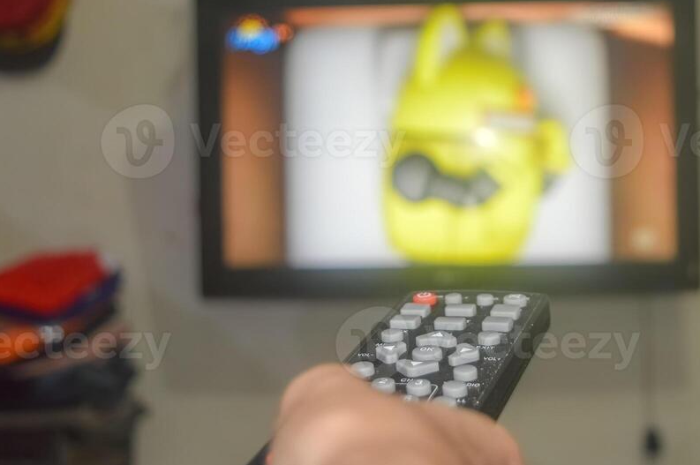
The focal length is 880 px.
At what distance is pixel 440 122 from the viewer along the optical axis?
1284 mm

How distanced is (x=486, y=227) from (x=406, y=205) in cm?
12

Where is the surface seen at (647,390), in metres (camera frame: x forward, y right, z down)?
(1.36, 0.46, 0.25)

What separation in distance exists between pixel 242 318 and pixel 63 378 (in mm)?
352

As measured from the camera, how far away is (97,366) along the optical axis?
1.20 m

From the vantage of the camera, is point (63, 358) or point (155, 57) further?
point (155, 57)

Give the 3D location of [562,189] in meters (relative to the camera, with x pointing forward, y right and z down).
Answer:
(1.27, 0.31, -0.06)

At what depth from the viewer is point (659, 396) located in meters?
1.35

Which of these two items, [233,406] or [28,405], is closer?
[28,405]

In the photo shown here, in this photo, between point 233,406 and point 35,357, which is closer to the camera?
point 35,357

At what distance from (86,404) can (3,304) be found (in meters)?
0.17

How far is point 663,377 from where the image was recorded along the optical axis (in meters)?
1.35

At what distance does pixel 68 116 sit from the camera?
150 centimetres

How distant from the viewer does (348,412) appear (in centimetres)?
32

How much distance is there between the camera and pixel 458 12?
1.27 meters

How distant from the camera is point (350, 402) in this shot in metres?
0.34

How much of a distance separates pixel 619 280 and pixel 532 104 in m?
0.28

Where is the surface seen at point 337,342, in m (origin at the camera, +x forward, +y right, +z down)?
(1.42, -0.02, 0.17)

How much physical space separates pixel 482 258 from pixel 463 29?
338 millimetres

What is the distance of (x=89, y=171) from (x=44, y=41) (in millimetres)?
225

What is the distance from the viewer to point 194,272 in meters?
1.46
